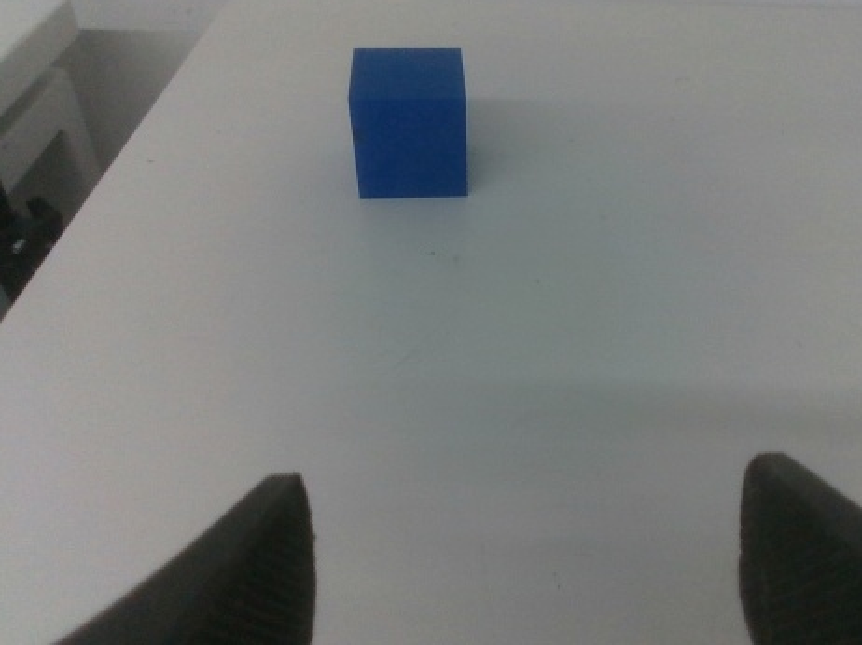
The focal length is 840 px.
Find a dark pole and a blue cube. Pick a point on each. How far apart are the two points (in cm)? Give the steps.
Dark pole: at (15, 237), depth ≈ 45.6 cm
Blue cube: at (405, 79), depth ≈ 37.4 cm
Gap across the image ≈ 22.9 cm
Depth gap = 45.6 − 37.4 = 8.2 cm
Total distance = √(gap across the image² + depth gap²) = √(22.9² + 8.2²) = 24.3 cm
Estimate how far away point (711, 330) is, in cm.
32.5
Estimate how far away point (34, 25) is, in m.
0.528
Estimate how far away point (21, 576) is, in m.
0.240
